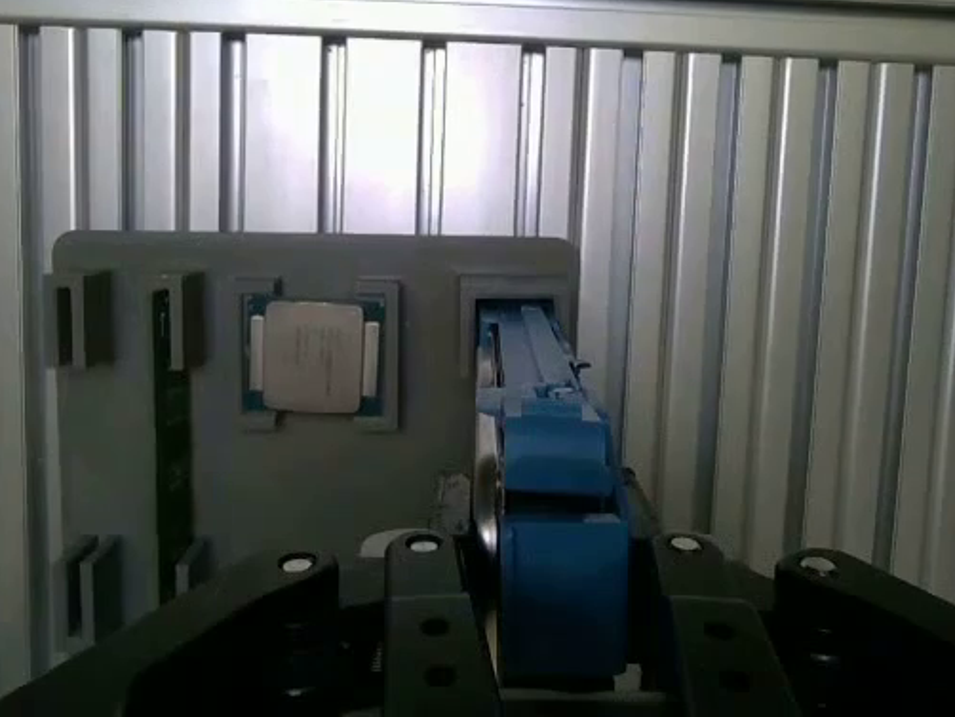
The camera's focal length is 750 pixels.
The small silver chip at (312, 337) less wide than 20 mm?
No.
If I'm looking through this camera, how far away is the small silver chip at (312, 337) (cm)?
28.3
